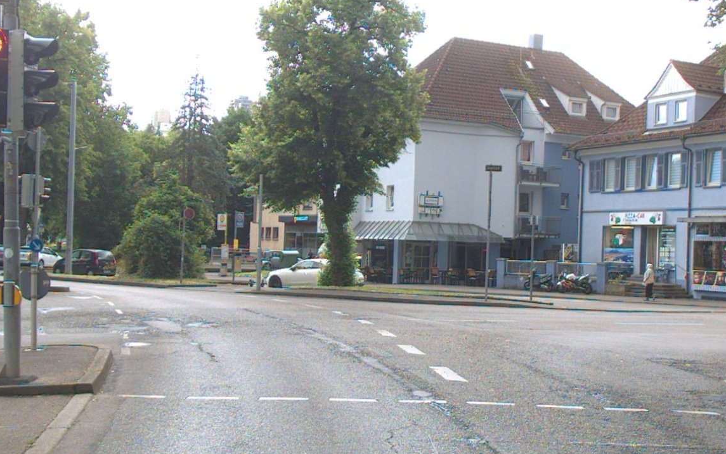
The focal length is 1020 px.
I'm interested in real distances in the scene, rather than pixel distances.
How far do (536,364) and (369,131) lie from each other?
2544 cm

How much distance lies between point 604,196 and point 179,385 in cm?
4431

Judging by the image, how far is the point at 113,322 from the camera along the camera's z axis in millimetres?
20389

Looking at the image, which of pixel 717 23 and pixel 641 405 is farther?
pixel 717 23

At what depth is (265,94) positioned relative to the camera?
39834 millimetres

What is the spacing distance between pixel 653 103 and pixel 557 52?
17.7 metres

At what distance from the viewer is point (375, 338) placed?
17691mm

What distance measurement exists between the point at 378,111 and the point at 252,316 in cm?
1371

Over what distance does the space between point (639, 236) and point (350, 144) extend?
19.4 meters

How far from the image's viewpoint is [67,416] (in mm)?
8786

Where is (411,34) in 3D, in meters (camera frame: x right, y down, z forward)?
(1.67, -6.31, 35.27)

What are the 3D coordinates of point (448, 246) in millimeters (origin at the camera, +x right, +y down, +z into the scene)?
(4805, 1047, 57379)

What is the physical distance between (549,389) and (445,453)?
4.27 meters

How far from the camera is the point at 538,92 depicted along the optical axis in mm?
62505

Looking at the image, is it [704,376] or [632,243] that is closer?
[704,376]

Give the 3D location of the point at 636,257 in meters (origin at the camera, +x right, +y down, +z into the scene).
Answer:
(13.65, 1.43, 50.41)

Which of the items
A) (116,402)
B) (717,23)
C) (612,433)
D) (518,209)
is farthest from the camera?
(518,209)

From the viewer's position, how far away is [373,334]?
18373 millimetres

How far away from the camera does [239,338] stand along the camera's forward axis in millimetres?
17293

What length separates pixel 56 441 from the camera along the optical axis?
7702 millimetres

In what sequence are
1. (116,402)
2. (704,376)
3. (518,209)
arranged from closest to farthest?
(116,402) → (704,376) → (518,209)

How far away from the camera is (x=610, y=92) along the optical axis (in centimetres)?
6591

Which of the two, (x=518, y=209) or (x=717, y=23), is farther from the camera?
(x=518, y=209)
